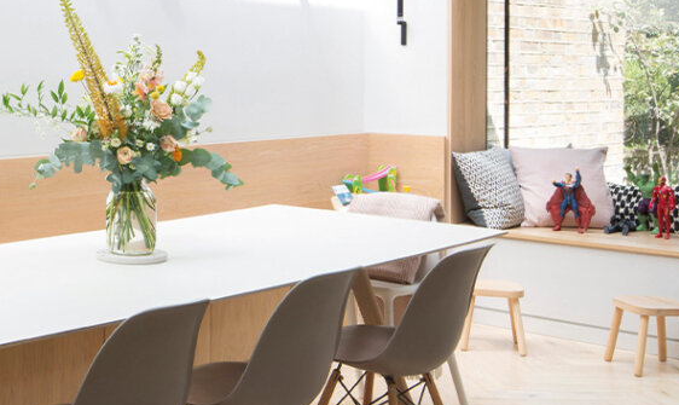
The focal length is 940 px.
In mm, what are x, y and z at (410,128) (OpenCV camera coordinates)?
(422, -440, 5635)

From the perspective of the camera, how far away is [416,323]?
2.77 meters

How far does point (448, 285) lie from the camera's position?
2806mm

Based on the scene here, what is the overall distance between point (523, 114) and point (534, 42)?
0.43 meters

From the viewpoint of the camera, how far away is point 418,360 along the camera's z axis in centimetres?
282

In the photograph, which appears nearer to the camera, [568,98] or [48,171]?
[48,171]

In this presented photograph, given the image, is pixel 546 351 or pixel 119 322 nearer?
pixel 119 322

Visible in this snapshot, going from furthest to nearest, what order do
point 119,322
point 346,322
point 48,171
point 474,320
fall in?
point 474,320
point 346,322
point 48,171
point 119,322

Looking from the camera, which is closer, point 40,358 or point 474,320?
point 40,358

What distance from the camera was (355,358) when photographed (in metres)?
2.92

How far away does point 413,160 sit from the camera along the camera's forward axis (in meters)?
5.58

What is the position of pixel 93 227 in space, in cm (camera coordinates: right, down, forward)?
(-110, 11, 425)

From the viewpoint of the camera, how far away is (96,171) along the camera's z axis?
4237 millimetres

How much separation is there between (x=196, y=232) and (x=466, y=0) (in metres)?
2.81

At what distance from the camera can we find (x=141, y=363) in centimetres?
208

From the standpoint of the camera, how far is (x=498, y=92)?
19.0 feet

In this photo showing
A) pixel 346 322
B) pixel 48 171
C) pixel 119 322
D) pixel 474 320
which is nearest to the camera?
pixel 119 322

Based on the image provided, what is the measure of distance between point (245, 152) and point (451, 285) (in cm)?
237

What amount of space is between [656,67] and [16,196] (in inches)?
138

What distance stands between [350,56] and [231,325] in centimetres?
226

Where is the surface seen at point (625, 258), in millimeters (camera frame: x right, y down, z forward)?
(1458, 284, 4793)

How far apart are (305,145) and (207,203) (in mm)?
801

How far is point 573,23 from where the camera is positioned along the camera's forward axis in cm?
557
